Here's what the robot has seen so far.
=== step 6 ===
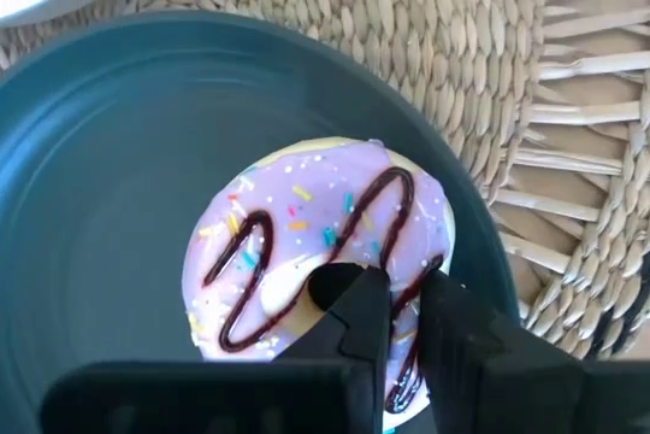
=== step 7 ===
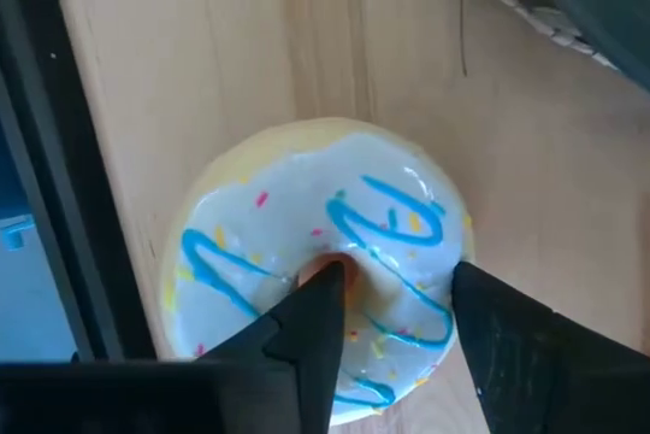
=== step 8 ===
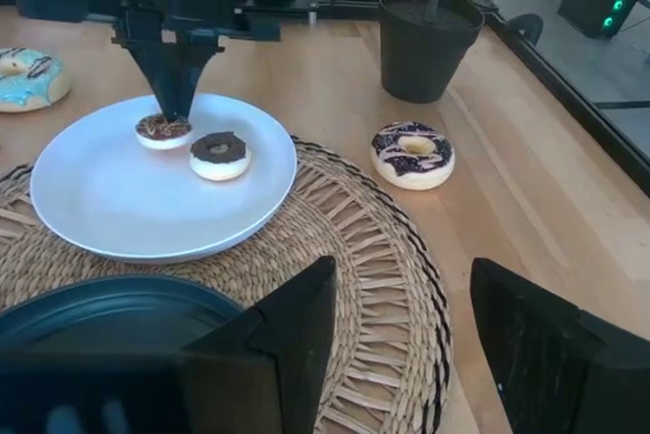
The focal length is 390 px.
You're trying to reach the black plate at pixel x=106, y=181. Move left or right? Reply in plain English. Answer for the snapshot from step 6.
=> Left.
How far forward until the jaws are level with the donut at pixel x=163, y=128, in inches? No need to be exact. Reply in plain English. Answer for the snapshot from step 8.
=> Approximately 10 inches.
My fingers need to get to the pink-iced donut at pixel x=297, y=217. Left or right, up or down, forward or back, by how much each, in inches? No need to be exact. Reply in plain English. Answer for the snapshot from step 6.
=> 1 inch left, 1 inch up and 0 inches back from the fingertips.
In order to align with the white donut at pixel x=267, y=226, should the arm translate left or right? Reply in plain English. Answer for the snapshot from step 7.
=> Left, no doubt.
